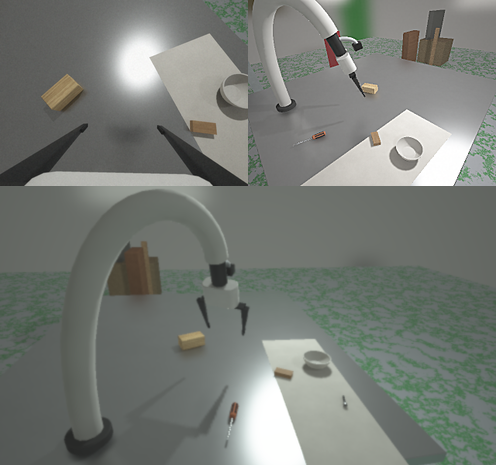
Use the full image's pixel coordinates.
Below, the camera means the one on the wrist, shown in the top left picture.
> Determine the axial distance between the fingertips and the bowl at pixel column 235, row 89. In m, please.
0.123 m along the approach axis.
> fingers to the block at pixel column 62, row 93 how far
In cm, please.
The block at pixel column 62, row 93 is 18.8 cm away.
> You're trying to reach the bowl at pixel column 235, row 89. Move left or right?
Should be right.
